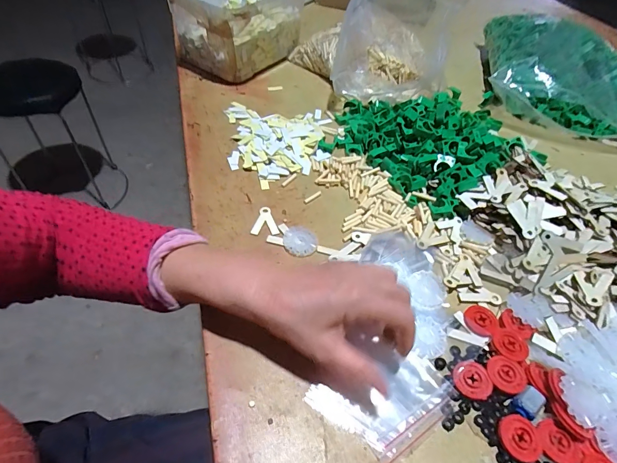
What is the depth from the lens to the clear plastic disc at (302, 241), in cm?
40.7
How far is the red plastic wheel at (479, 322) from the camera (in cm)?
35.8
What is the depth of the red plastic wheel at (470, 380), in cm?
31.3
